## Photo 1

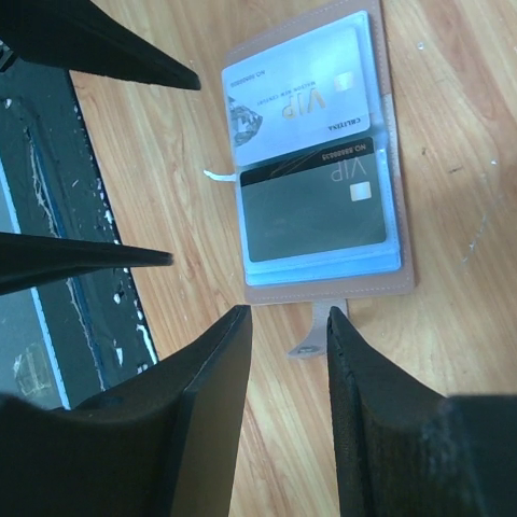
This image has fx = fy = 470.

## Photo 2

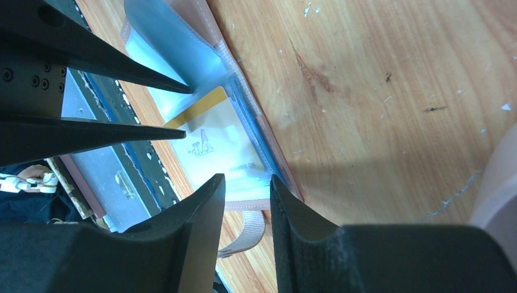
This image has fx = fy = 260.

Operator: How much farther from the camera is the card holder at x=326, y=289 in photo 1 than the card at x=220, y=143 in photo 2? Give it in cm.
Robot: 9.4 centimeters
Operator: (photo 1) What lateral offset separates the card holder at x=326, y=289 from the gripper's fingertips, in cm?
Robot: right 1.8 centimeters
